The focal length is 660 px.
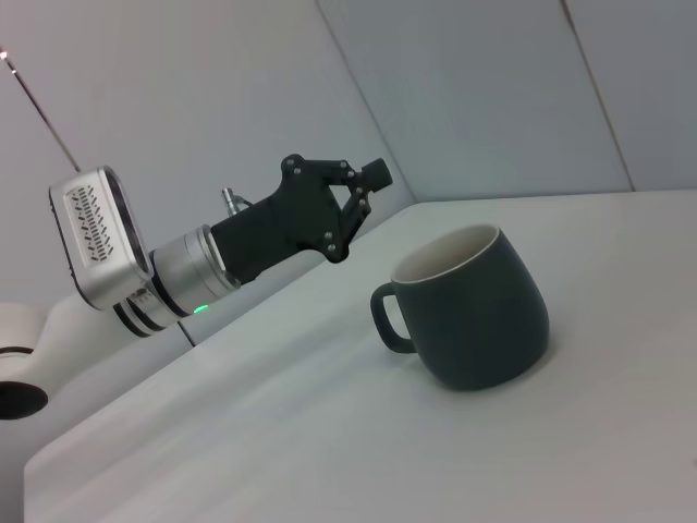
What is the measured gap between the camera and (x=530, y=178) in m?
0.711

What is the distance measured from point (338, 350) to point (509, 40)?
0.329 meters

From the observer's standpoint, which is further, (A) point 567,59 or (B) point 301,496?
(A) point 567,59

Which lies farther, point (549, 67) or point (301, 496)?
point (549, 67)

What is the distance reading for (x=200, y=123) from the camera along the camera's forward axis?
0.817 metres

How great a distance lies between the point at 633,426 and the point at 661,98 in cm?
30.0

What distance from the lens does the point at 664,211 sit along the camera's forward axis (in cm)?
55.2

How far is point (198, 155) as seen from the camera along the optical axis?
2.690 ft

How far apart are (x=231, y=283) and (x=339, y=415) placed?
12.9 centimetres

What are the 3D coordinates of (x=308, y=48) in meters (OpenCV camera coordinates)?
(-0.062, -0.281, 0.866)

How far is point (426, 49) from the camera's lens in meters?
0.719

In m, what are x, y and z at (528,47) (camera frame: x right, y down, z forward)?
(0.156, -0.195, 0.602)

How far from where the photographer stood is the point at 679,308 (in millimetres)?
420

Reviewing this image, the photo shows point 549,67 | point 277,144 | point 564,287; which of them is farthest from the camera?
point 277,144

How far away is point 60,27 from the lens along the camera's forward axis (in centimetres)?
73.9

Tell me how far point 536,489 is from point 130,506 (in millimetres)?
342

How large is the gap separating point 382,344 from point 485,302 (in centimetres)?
17.4

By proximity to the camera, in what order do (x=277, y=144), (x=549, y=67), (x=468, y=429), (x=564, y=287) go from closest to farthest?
1. (x=468, y=429)
2. (x=564, y=287)
3. (x=549, y=67)
4. (x=277, y=144)

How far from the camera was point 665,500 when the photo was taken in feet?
0.963

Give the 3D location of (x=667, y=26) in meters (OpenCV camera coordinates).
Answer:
(0.228, -0.173, 0.488)

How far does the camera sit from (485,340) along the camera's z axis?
426mm

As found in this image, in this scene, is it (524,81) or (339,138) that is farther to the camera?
(339,138)

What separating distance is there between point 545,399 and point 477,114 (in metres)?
0.399
